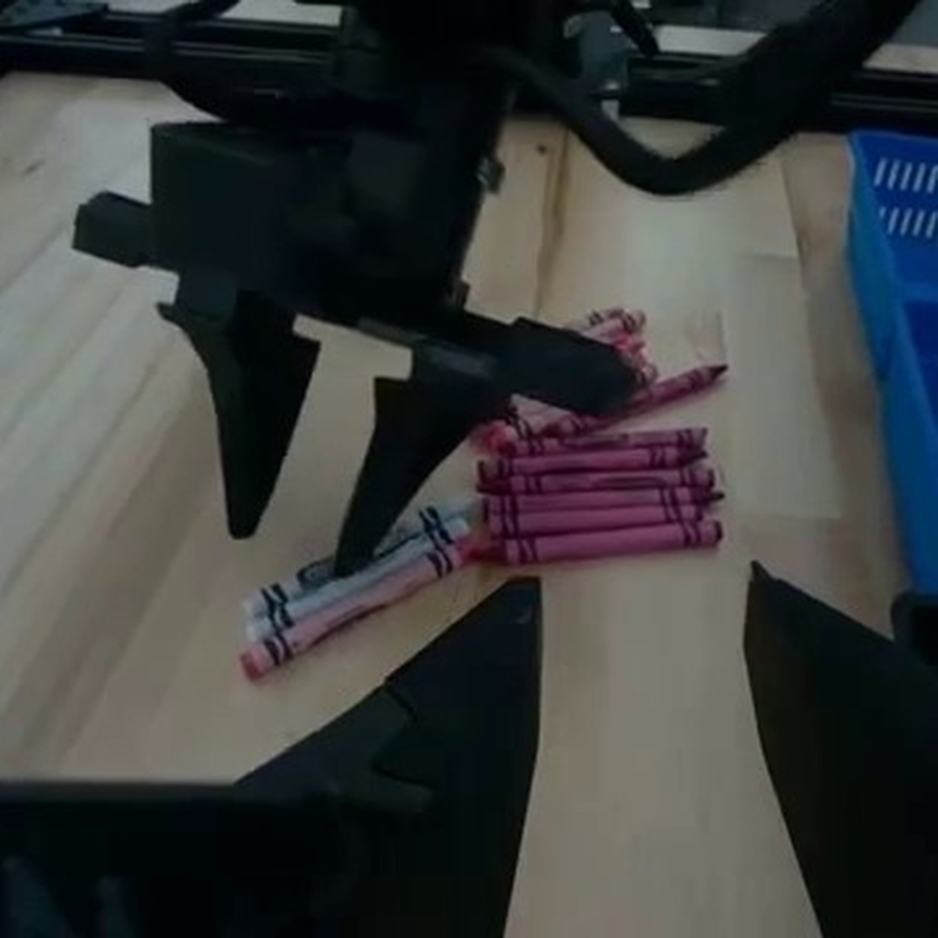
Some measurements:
If you faced the camera, which of your ears, left or right, would be nearer to the magenta crayon located at x=648, y=438?
Answer:
left
Would shifting the pink crayon located at x=286, y=645 to the left, in the camera's view, reduce its clearance from the pink-red crayon located at x=677, y=535?
Answer:
no
Drawing a vertical line through the magenta crayon located at x=648, y=438, how many of the pink crayon located at x=286, y=645 and the magenta crayon located at x=648, y=438 lie strictly to its right in the picture: one or none?
Answer:
none
